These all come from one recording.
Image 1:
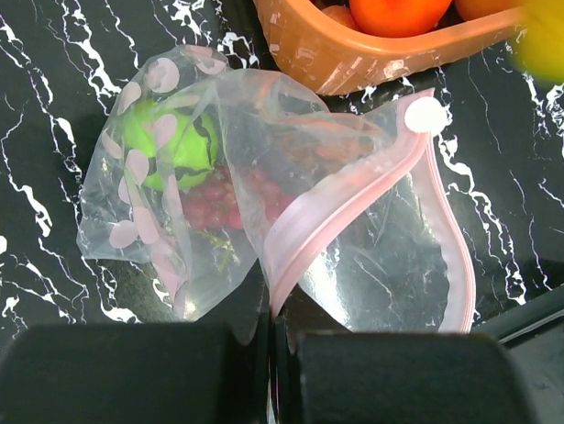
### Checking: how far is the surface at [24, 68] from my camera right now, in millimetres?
336

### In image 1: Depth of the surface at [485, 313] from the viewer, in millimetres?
402

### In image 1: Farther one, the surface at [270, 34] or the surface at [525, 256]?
surface at [525, 256]

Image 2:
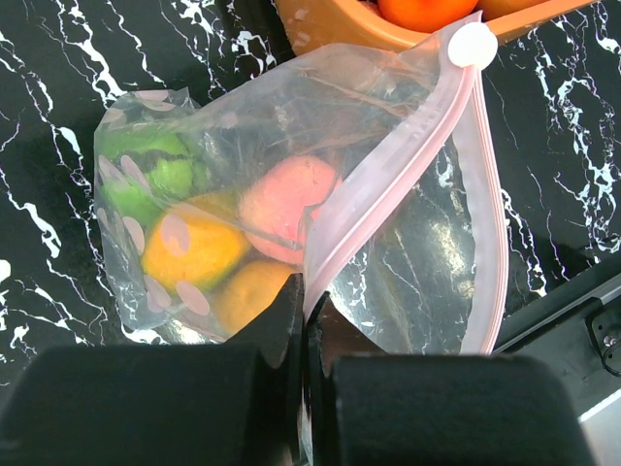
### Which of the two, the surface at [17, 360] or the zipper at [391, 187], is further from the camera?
surface at [17, 360]

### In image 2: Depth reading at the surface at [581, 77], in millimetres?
436

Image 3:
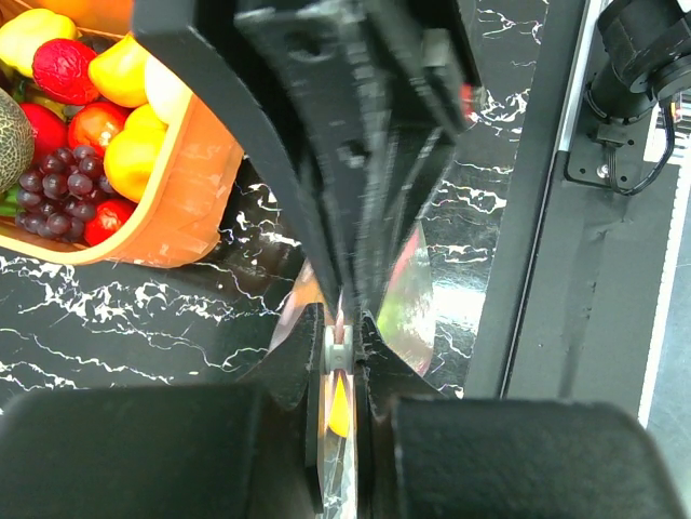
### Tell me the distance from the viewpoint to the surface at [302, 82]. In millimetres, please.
93

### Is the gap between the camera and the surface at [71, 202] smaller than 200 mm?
no

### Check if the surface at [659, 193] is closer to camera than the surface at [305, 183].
no

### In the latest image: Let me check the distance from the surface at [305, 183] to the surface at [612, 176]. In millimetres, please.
417

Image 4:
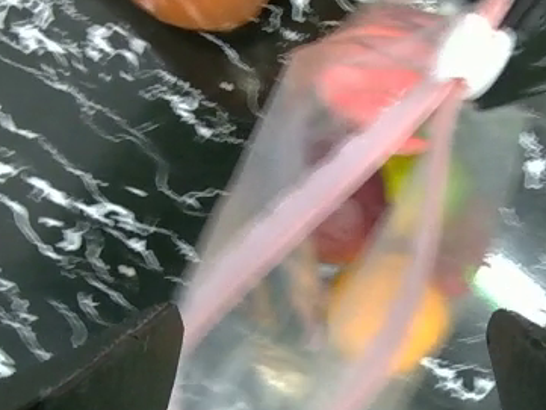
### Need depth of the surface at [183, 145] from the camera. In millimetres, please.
450

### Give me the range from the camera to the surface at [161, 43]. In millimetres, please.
456

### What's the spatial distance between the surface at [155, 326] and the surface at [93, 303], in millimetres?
338

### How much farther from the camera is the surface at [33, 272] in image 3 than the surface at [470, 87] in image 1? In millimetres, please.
142

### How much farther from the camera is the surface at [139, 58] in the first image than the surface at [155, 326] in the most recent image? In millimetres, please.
212

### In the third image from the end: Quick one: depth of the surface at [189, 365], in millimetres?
35

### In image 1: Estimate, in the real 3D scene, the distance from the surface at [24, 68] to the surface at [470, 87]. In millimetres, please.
454

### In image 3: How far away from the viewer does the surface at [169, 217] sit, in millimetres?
370

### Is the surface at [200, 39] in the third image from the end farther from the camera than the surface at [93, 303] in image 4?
no

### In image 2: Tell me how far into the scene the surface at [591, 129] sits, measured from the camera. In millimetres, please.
443

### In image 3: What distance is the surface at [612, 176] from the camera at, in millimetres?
425

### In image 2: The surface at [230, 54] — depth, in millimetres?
355

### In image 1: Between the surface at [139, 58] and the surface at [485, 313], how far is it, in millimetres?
458

